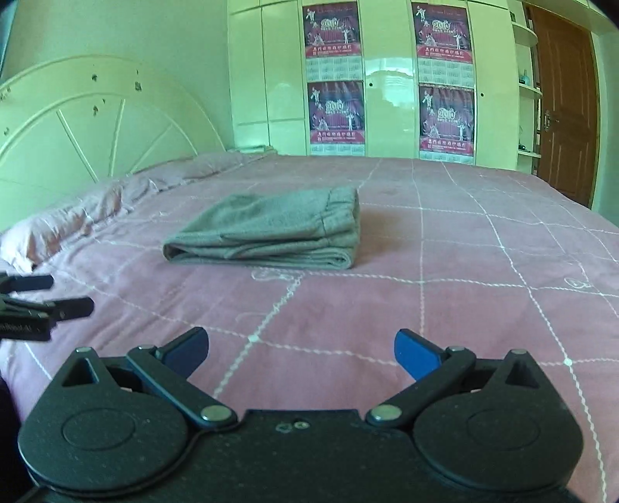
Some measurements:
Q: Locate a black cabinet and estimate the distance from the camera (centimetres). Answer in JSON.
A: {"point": null, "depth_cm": null}
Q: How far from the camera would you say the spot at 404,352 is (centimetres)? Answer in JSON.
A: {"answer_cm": 11.8}
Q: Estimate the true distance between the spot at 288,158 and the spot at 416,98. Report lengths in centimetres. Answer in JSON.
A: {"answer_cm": 99.2}
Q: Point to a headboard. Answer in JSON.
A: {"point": [97, 127]}
